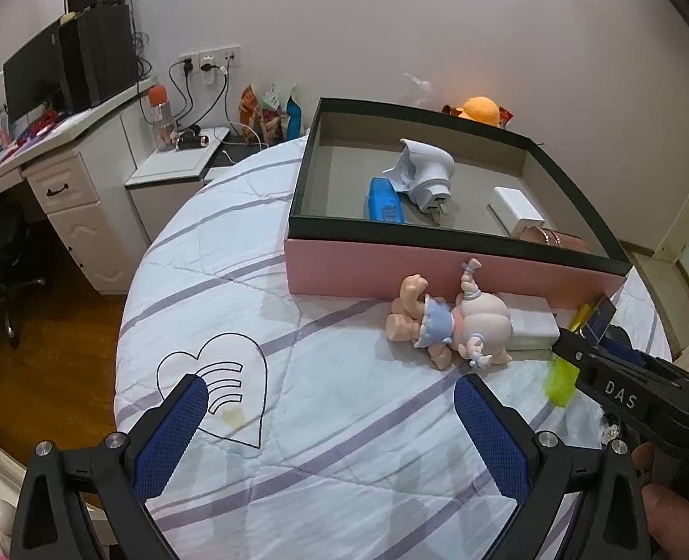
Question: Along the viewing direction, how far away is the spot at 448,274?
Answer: 171 millimeters.

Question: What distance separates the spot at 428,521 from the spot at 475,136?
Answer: 389 millimeters.

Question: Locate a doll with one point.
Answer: 451,324

